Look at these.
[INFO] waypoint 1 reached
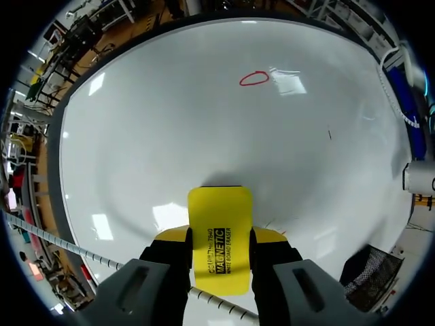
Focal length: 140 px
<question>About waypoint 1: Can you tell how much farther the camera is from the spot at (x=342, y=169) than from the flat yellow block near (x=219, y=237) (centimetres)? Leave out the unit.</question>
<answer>3.4</answer>
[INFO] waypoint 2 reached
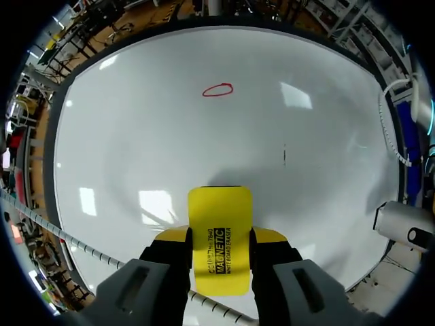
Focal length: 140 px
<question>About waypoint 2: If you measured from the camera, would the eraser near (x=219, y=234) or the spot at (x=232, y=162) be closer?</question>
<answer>eraser near (x=219, y=234)</answer>
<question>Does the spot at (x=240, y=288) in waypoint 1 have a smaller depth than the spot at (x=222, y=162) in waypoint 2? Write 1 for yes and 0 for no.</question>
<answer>1</answer>
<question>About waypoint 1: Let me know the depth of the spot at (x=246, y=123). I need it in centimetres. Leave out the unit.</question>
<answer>13.4</answer>
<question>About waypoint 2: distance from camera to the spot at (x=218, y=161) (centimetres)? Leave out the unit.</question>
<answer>15.2</answer>
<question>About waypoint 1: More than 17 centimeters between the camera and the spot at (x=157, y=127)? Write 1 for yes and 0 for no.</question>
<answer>0</answer>
